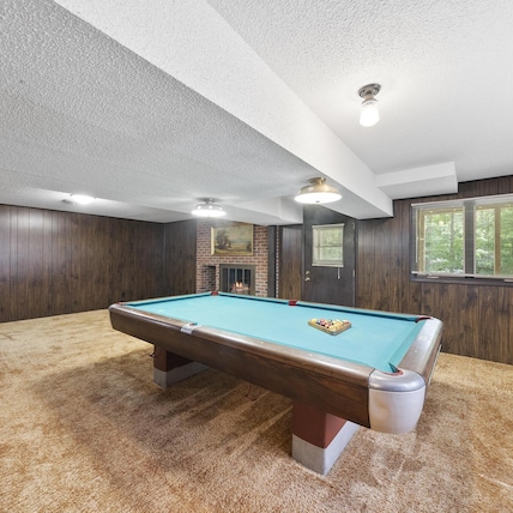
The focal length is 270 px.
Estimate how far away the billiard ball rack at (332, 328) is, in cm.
209.0
